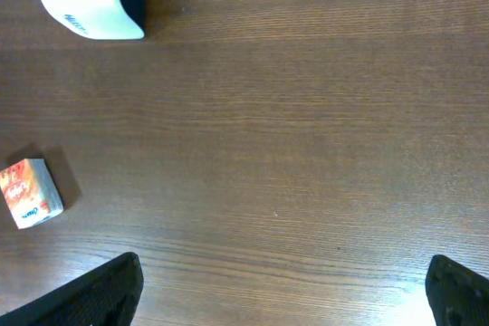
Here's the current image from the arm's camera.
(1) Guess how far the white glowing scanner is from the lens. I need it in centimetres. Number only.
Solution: 31.2
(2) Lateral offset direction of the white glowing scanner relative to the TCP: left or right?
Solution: left
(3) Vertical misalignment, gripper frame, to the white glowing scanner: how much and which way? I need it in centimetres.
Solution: up: 8.1
